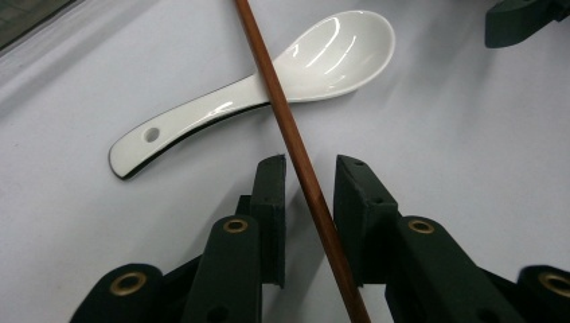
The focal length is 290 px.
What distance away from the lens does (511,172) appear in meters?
0.133

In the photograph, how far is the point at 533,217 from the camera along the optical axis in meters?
0.124

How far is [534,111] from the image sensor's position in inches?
5.92

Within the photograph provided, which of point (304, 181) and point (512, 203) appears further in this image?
point (512, 203)

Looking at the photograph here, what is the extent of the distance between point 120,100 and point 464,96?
16.9 cm

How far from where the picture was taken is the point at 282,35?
6.22 inches

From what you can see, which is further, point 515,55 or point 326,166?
point 515,55

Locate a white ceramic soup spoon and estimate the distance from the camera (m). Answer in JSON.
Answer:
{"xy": [309, 61], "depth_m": 0.138}

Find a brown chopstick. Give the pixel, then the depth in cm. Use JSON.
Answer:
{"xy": [289, 127], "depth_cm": 9.8}

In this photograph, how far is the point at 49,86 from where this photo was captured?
131 millimetres

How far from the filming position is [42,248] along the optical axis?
102mm

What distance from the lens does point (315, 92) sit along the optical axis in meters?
0.129

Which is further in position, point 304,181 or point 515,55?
point 515,55

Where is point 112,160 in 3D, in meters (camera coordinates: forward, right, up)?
(0.115, -0.068, 0.000)

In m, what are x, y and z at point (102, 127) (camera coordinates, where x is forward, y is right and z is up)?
(0.125, -0.078, 0.015)

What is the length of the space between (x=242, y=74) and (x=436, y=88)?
10.0 cm

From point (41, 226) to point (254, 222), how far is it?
9.0 centimetres

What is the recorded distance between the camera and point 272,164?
0.092 metres

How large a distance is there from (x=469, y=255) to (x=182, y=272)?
10.9 centimetres
